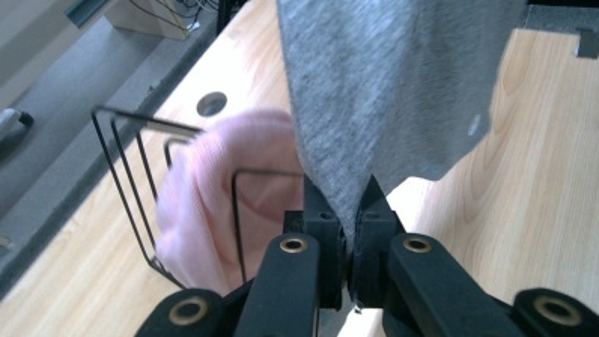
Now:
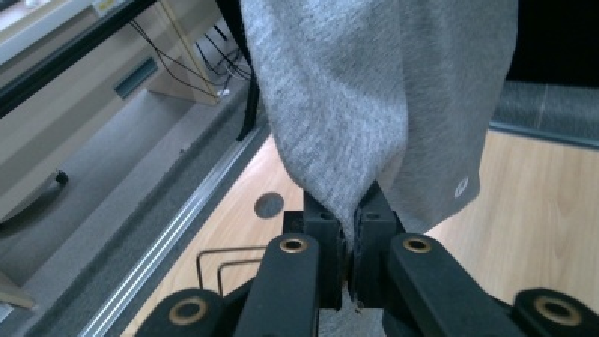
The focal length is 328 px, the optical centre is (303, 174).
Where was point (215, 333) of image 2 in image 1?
on the gripper
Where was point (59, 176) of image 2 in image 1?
[23, 118]
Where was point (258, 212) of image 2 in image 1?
[200, 112]
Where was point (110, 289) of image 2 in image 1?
hidden
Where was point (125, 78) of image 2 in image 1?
[79, 3]
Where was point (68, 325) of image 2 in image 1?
hidden
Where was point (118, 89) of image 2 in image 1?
[71, 15]
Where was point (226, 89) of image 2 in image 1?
[196, 22]
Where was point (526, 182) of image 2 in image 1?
hidden
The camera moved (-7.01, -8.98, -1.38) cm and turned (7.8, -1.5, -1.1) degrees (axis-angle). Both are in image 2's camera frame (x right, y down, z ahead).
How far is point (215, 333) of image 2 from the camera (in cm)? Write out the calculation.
Same point in image 1: it moves with the camera, so can't triangulate
Depth ≈ 5.5 cm
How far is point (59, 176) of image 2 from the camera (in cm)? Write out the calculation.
Same point in image 1: (23, 118)
Lens distortion: small
Without the rotation = (23, 118) rotated by (-7.8, 1.5, 1.1) degrees = (42, 159)
Parallax in x = 42 - 59 = -17 px
Pixels from centre = 42 - 303 = -261 px
Depth = (focal length · move right - pixels from centre · move ahead) / parallax = (328 · (-7.01) - (-261) · (-1.38)) / (-17) = (-2299.28 - 360.18) / (-17) = -2659.46 / (-17) = 156.4 cm
